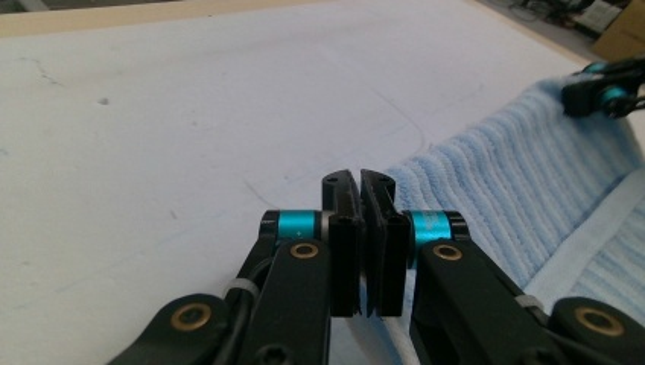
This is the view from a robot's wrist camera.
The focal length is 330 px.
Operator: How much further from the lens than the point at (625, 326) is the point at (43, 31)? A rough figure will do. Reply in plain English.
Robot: The difference in camera distance, the point at (43, 31) minus the point at (625, 326), is 192 mm.
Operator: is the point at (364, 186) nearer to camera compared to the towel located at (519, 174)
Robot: yes
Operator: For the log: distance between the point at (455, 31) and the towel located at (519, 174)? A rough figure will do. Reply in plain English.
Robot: In the real scene, the point at (455, 31) and the towel located at (519, 174) are separated by 291 mm, point to point.
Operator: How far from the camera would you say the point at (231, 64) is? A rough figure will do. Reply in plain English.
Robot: The camera is separated from the point at (231, 64) by 263 mm.
